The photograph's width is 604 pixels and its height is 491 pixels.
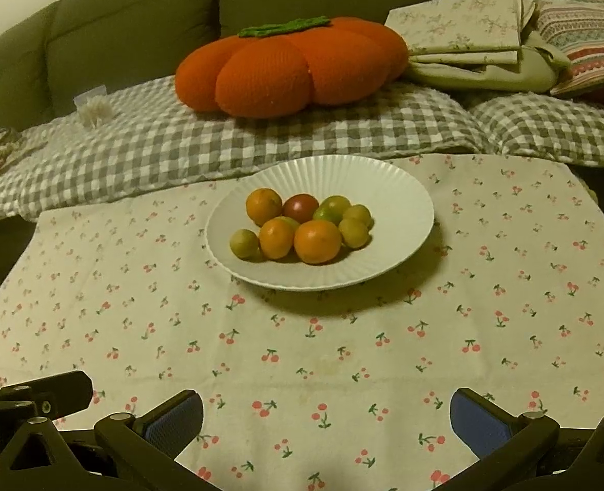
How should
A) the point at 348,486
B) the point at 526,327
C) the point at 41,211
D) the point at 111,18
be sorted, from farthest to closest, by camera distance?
the point at 111,18, the point at 41,211, the point at 526,327, the point at 348,486

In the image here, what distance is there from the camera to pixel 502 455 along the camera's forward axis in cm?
6.2

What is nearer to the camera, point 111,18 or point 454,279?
point 454,279

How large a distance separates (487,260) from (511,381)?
13.0cm

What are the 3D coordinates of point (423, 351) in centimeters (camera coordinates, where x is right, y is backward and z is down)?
(8.9, -26.4, 7.7)

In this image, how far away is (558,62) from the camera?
46.7 centimetres

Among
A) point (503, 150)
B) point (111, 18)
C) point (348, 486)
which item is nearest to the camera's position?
point (348, 486)

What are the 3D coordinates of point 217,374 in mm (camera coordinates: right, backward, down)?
(-66, -277, 97)

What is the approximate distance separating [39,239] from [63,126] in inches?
19.69

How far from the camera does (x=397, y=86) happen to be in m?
0.595

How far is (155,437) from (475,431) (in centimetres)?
9.4

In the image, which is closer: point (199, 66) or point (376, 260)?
point (376, 260)

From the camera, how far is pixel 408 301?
30.4 centimetres

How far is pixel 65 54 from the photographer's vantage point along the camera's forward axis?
914 mm

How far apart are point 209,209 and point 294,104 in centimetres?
17.3

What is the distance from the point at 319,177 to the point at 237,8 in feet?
2.392

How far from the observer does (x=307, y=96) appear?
0.475 metres

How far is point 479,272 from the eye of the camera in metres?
0.317

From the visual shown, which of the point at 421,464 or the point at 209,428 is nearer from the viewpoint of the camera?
the point at 421,464

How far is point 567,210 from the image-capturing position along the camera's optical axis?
355 mm

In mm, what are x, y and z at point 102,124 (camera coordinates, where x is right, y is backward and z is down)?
(-394, -664, -251)

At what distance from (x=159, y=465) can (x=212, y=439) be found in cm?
19.5

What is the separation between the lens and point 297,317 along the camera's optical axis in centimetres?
31.1
